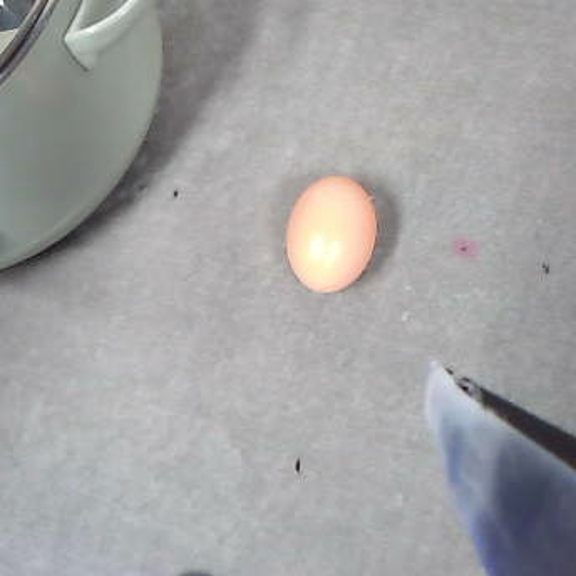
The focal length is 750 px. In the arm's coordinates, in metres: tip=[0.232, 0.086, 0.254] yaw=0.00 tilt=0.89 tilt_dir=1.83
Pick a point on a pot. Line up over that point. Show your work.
Pot: pixel (57, 158)
Where the gripper would land: (336, 534)
Gap right in the picture ≈ -0.114 m
Gap up in the picture ≈ 0.167 m
Picture right, in the arm's axes = (cos(yaw), sin(yaw)) = (cos(0.00), sin(0.00)) = (1.000, 0.000)
Picture up, in the arm's axes = (-sin(yaw), cos(yaw)) = (0.000, 1.000)
Move = gap right × picture right + gap up × picture up = -0.114 × (1.000, 0.000) + 0.167 × (0.000, 1.000) = (-0.114, 0.167) m
Target = tip + move = (0.232, 0.086) + (-0.114, 0.167) = (0.118, 0.253) m
Distance to move = √((-0.114)² + 0.167²) = 0.202 m
Lined up before the move (within 0.02 m)? 0.202 ≥ 0.02, so no
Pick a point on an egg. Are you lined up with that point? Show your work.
Egg: pixel (329, 233)
Where the gripper would land: (336, 534)
Gap right in the picture ≈ 0.011 m
Gap up in the picture ≈ 0.129 m
Picture right, in the arm's axes = (cos(yaw), sin(yaw)) = (cos(0.00), sin(0.00)) = (1.000, 0.000)
Picture up, in the arm's axes = (-sin(yaw), cos(yaw)) = (0.000, 1.000)
Move = gap right × picture right + gap up × picture up = 0.011 × (1.000, 0.000) + 0.129 × (0.000, 1.000) = (0.011, 0.129) m
Target = tip + move = (0.232, 0.086) + (0.011, 0.129) = (0.243, 0.215) m
Distance to move = √(0.011² + 0.129²) = 0.129 m
Lined up (within 0.02 m)? 0.129 ≥ 0.02, so no
